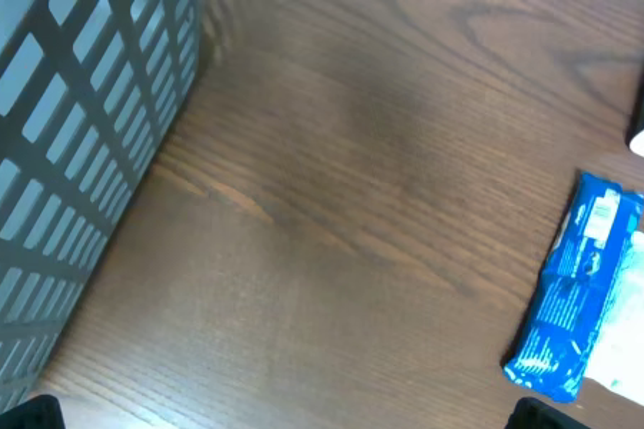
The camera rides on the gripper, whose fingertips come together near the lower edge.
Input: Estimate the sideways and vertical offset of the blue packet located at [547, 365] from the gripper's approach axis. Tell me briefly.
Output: It's 20.8 cm to the right and 16.3 cm down.
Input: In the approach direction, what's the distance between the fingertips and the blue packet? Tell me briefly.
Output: 21.8 cm.
